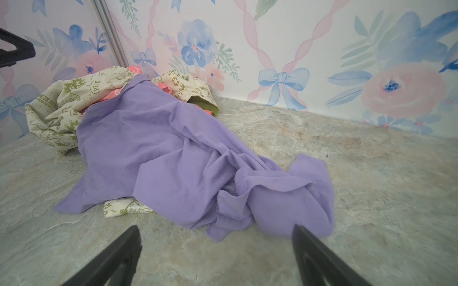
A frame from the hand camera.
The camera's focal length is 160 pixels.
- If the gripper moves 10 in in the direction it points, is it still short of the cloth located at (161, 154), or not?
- No.
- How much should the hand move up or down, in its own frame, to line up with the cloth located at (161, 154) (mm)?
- Shift 73 mm down.
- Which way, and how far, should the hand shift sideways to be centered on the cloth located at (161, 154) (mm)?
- It's 105 mm left.
